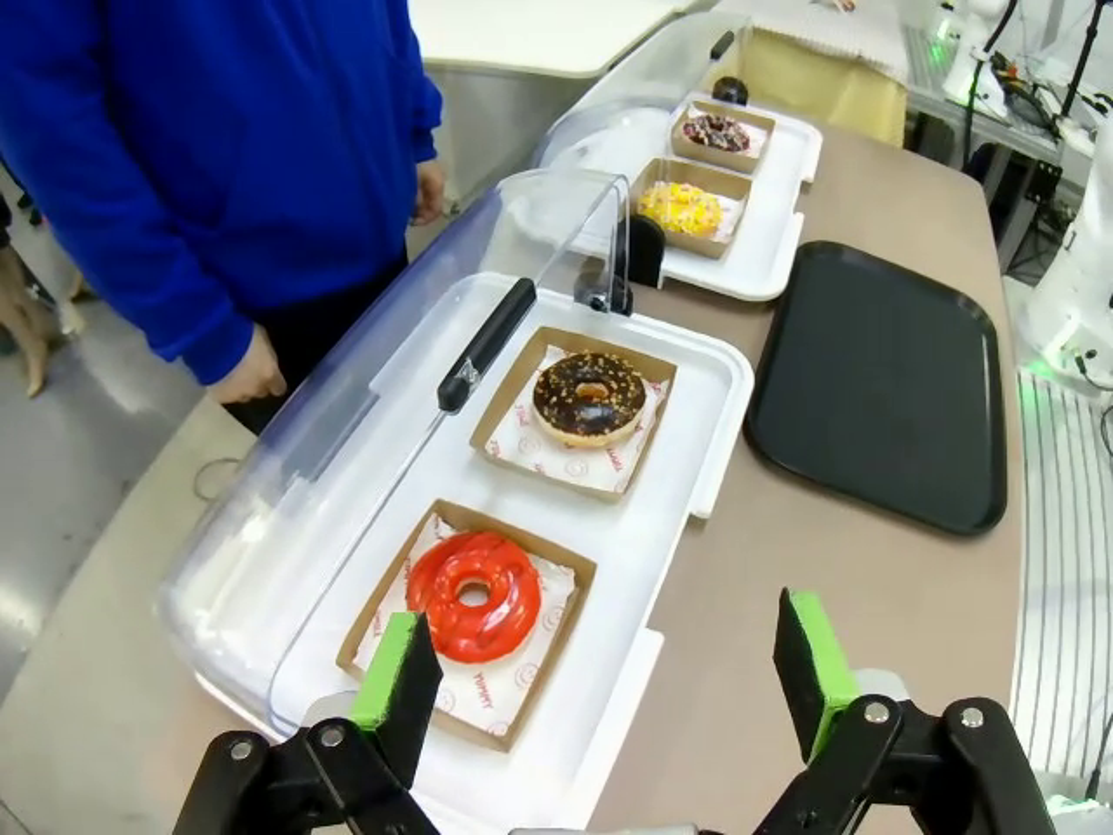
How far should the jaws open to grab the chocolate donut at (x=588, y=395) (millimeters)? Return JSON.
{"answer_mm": 91}
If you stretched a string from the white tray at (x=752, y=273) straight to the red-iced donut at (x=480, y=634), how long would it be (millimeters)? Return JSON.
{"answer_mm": 475}
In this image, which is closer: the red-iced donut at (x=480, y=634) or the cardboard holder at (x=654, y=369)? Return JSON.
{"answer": "red-iced donut"}
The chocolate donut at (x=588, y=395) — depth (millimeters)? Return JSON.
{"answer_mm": 519}
